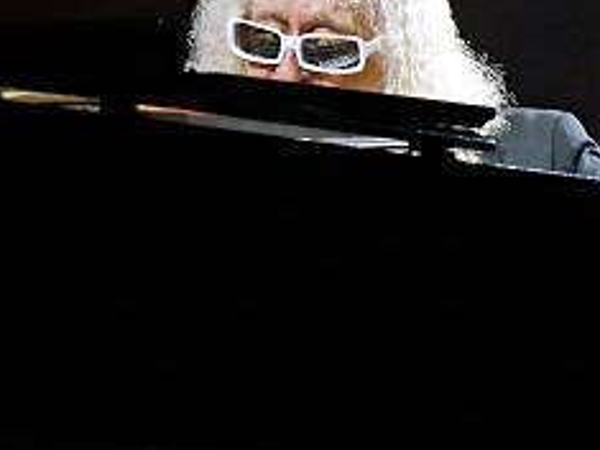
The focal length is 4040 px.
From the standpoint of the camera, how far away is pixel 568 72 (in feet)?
31.2

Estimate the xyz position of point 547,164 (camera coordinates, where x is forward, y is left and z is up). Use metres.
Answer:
(4.32, -0.26, 0.06)

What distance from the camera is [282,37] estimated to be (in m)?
4.26

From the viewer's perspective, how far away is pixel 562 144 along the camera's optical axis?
4320mm

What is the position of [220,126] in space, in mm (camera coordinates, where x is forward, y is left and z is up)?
(3204, 63, 78)

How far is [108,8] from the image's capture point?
8.82m

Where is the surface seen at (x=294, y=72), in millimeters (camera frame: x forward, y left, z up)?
(4260, 5, 160)

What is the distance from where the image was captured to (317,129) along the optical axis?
3249 mm

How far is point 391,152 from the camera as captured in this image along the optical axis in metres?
3.19

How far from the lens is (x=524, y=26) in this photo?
9387 mm

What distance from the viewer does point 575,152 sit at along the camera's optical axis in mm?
4300

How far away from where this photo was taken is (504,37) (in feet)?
30.8
